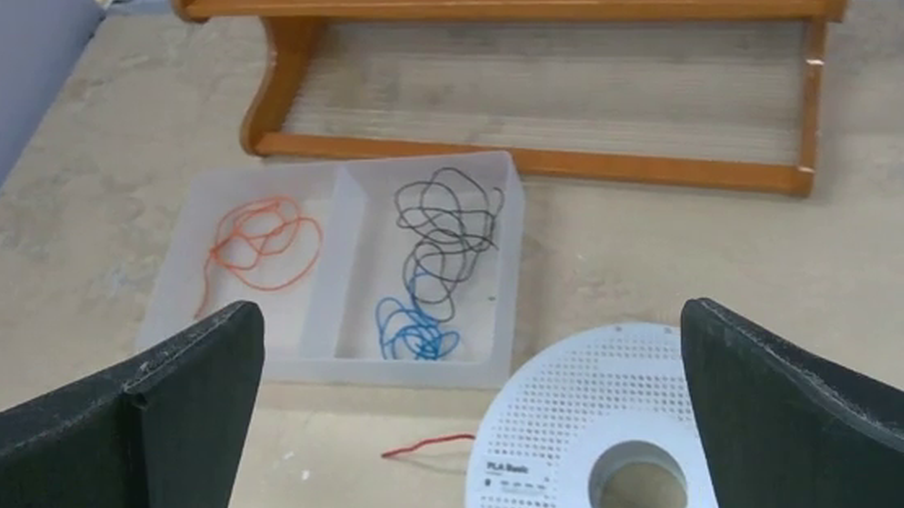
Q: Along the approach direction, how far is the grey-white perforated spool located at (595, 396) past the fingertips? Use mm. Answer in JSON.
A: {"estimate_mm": 111}
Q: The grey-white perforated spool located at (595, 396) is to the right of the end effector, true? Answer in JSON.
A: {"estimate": true}
